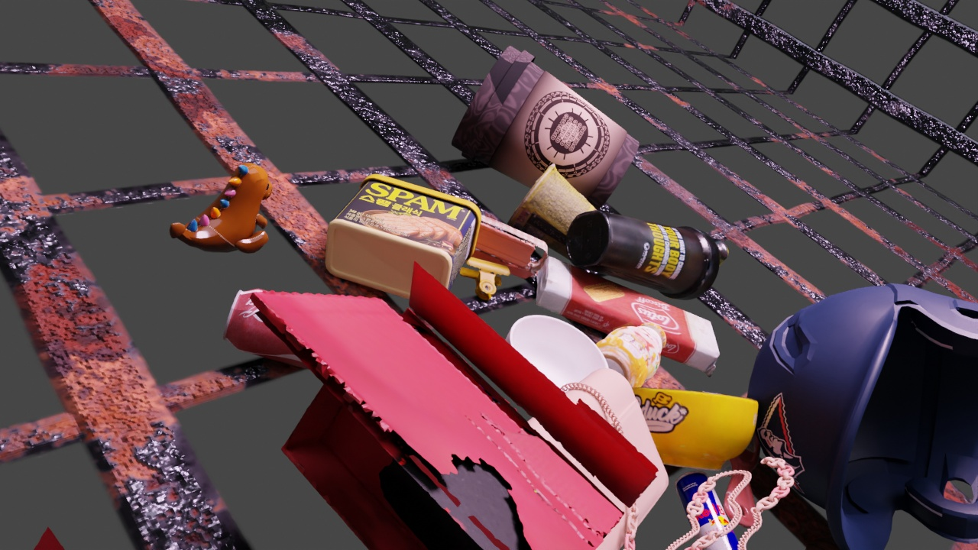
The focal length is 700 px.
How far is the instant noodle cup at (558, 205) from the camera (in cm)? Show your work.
Edge pixels: (554, 164), (516, 228)
True span across the view ≈ 9.5 cm
Apparent span = √((554 - 516)² + (228 - 164)²) = 74 px
Depth = focal length · true span / apparent span = 700 · 9.5 / 74 = 89.9 cm
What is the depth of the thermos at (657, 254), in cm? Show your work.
Edge pixels: (570, 226), (717, 274)
True span across the view ≈ 19.2 cm
Apparent span = √((717 - 570)² + (274 - 226)²) = 155 px
Depth = focal length · true span / apparent span = 700 · 19.2 / 155 = 86.7 cm
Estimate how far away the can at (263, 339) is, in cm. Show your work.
Edge pixels: (257, 288), (300, 367)
True span across the view ≈ 7.5 cm
Apparent span = √((300 - 257)² + (367 - 288)²) = 90 px
Depth = focal length · true span / apparent span = 700 · 7.5 / 90 = 58.3 cm
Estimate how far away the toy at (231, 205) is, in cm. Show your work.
Edge pixels: (170, 225), (266, 225)
True span across the view ≈ 8.8 cm
Apparent span = 266 - 170 = 96 px
Depth = focal length · true span / apparent span = 700 · 8.8 / 96 = 64.2 cm
